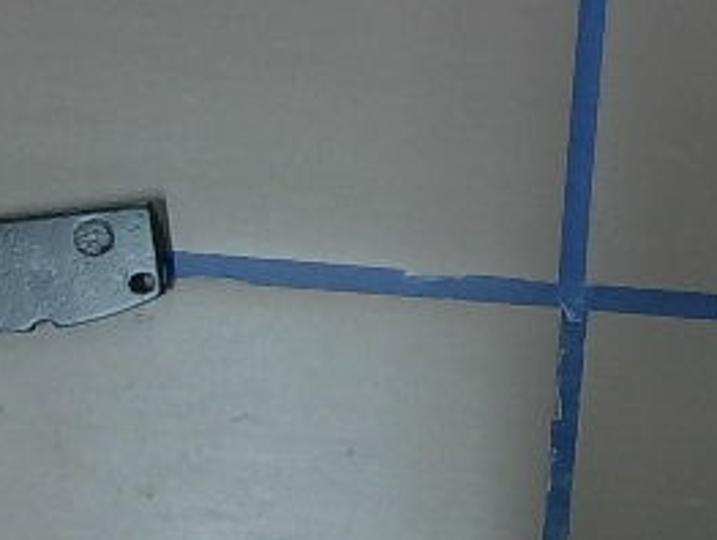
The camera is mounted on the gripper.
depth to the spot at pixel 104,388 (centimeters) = 48.5
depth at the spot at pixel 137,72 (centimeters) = 47.8
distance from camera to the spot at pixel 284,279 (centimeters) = 47.6
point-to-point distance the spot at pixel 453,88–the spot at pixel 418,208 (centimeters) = 4.6
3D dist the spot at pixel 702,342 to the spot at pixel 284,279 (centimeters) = 15.7
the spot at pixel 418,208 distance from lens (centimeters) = 47.0
